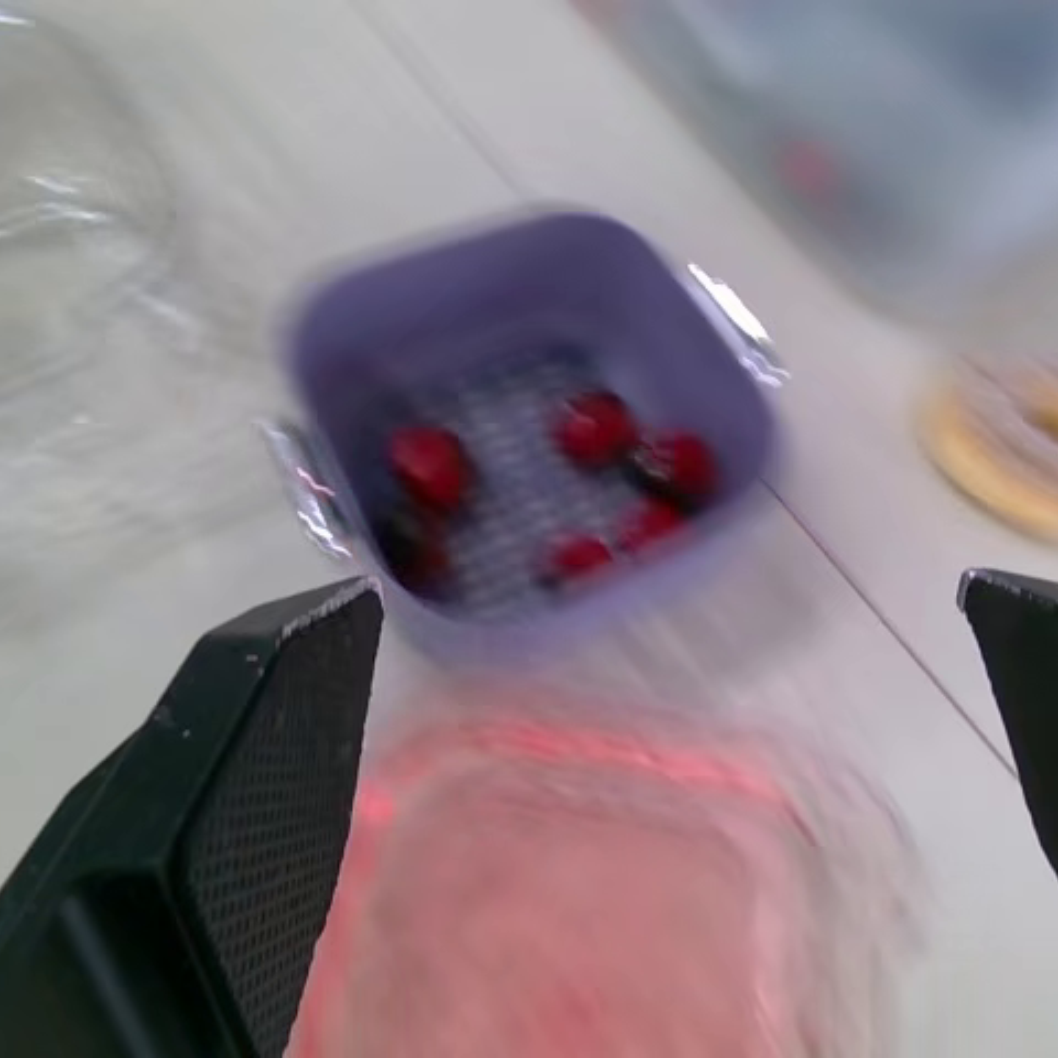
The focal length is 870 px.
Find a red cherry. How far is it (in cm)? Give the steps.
Position in the image: (596, 430)
Edge pixels: (568, 401), (622, 456)
Size in pixels = √((622 - 568)² + (456 - 401)²) = 77 px
True size ≈ 2.9 cm
Depth = focal length · true size / size in pixels = 870 · 2.9 / 77 = 32.8 cm
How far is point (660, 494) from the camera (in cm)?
32.2
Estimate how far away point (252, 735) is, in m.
0.07
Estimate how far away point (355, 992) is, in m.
0.24
